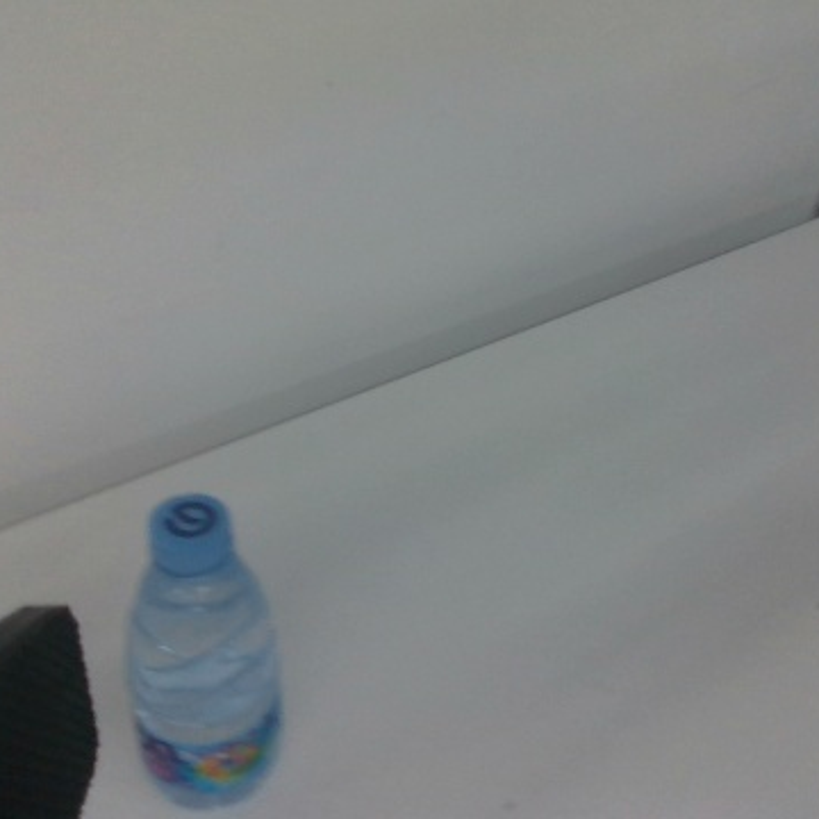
Query: Compute the distance along the gripper's forward axis from the finger tips to the bottle.
Result: 25.9 cm
Query: is the bottle left of the jaws
Result: yes
